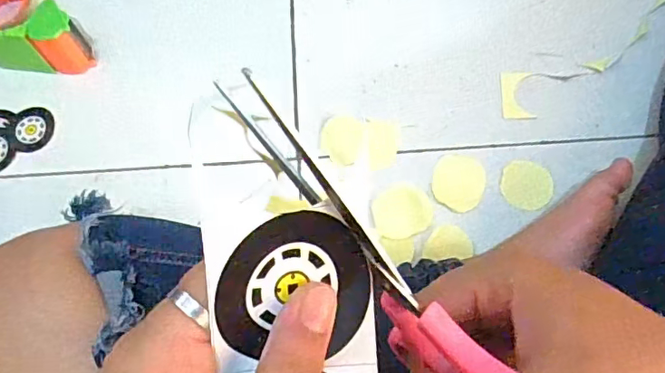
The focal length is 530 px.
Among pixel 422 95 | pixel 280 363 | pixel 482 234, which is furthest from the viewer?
pixel 422 95

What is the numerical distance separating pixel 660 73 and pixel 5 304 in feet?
1.94

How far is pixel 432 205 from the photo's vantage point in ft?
1.62

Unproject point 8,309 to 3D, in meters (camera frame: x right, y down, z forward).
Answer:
(-0.200, 0.076, 0.330)

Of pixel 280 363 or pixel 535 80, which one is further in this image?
pixel 535 80

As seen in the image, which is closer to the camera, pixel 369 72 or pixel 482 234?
pixel 482 234

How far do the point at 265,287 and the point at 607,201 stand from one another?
36.6 centimetres

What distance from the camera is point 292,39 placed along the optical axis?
55.6cm

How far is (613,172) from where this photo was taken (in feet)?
1.45

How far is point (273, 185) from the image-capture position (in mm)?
507

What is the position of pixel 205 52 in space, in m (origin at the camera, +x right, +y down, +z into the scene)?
(-0.133, -0.141, 0.559)

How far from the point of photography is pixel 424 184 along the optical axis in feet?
1.65

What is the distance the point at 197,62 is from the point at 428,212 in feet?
0.93

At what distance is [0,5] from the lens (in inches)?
20.90

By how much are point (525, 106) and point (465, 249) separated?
160mm

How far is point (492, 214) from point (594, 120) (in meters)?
0.14

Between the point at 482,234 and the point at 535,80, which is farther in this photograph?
the point at 535,80

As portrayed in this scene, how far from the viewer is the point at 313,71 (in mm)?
542

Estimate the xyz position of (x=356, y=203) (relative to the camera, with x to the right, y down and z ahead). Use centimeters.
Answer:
(2.2, 1.6, 49.7)

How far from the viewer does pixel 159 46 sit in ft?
1.84

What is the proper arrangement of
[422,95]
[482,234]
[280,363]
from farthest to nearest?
[422,95] → [482,234] → [280,363]

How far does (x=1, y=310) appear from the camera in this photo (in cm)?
33.0

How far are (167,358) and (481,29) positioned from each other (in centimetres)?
49.9
